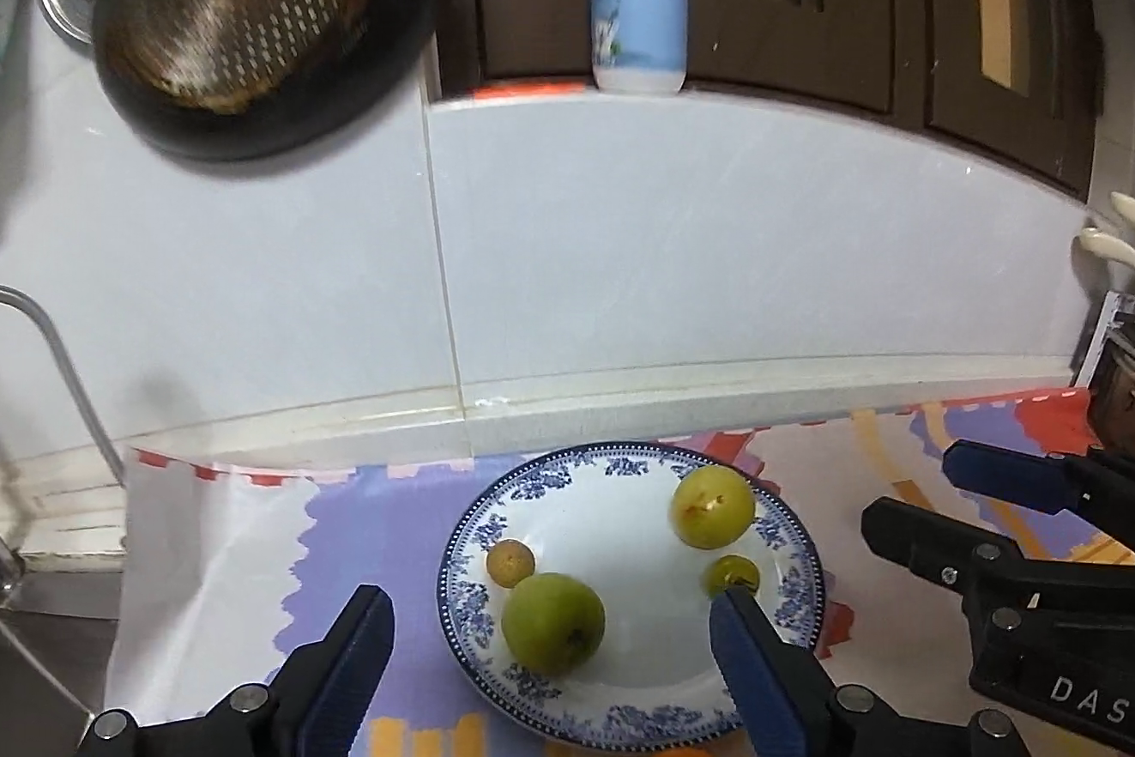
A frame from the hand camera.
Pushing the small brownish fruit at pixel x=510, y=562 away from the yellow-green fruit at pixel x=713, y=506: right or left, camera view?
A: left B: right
A
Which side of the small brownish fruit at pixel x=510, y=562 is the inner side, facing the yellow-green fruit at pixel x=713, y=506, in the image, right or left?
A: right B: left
A
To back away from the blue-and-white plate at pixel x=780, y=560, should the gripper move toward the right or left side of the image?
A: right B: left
B
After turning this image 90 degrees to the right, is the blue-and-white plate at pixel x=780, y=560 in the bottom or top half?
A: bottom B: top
A
